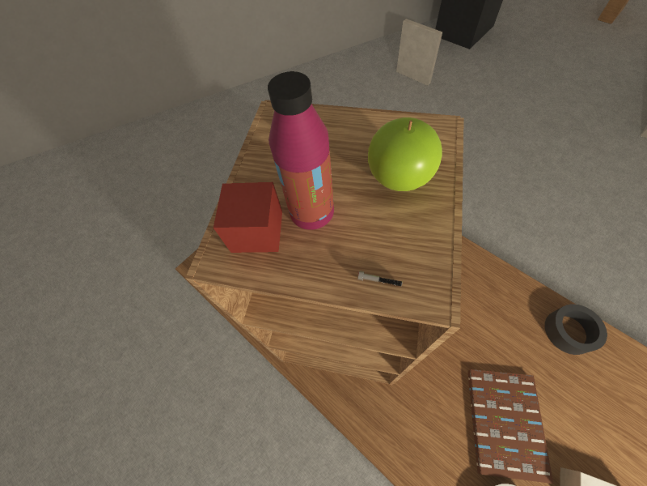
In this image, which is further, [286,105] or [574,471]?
[574,471]

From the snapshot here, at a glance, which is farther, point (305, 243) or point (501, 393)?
point (501, 393)

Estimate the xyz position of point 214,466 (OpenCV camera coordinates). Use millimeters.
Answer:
(-471, 966, 1422)

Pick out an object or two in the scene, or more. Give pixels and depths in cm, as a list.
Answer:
- book [508, 426]: 68.9 cm
- cube [249, 217]: 30.3 cm
- bottle [301, 151]: 25.2 cm

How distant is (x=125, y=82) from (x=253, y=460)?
8.148 feet

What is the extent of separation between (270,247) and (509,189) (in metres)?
2.060

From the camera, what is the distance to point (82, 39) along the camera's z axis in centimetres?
200.4

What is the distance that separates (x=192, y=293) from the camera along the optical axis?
71.40 inches

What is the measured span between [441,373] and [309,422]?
3.066ft

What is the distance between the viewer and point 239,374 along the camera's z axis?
1594mm

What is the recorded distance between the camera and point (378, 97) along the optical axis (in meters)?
2.460

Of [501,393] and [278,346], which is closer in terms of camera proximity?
[278,346]

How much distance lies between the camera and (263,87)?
261.0cm

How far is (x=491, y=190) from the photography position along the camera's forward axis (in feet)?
6.543

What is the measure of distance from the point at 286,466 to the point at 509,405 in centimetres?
107.7

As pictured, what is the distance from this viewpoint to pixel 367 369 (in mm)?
773

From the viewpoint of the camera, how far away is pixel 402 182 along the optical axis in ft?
1.075

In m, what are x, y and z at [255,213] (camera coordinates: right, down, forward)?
(-0.063, -0.027, 0.305)
